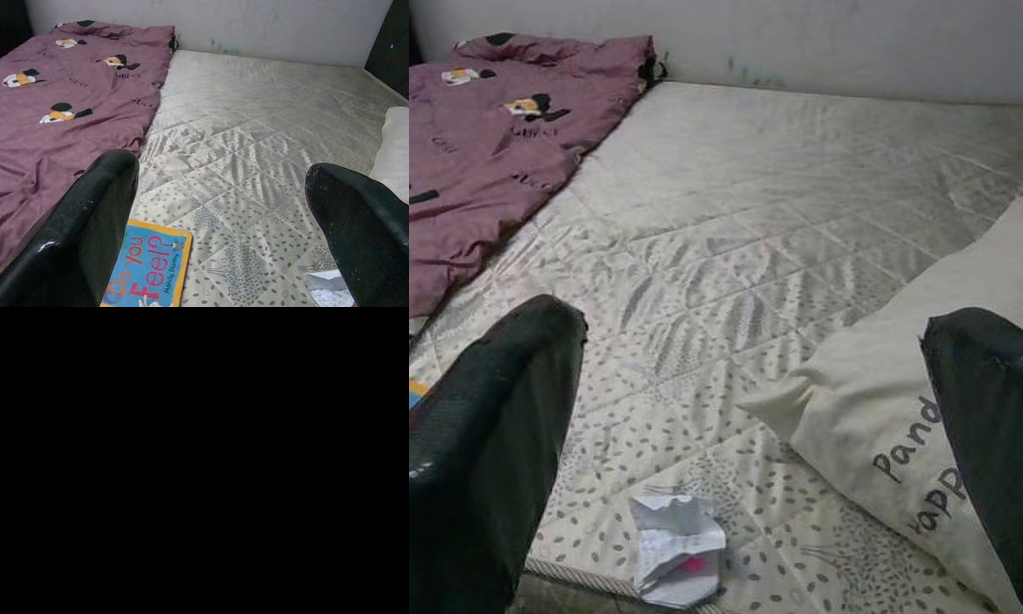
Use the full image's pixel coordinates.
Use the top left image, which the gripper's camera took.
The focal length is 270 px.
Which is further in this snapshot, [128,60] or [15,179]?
[128,60]

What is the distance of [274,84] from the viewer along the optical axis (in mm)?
1176

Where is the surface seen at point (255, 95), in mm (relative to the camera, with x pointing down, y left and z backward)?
(-234, -206, -1058)

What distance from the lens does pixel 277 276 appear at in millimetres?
444

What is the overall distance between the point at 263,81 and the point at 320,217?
1169 mm

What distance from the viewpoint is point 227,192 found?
1.959 feet

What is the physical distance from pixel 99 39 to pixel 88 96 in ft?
2.067

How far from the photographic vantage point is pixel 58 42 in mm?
1252

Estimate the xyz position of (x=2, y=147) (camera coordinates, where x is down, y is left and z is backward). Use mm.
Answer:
(-14, 467, -615)

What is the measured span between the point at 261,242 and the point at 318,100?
0.775 meters

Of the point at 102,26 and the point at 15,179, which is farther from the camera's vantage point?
the point at 102,26

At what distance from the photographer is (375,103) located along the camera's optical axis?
1.095 metres

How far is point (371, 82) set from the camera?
130.2 cm

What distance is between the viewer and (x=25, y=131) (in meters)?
0.681

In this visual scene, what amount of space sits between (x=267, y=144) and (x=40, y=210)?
57.3 centimetres

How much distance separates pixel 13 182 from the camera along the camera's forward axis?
521mm

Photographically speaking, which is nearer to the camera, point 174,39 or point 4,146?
point 4,146
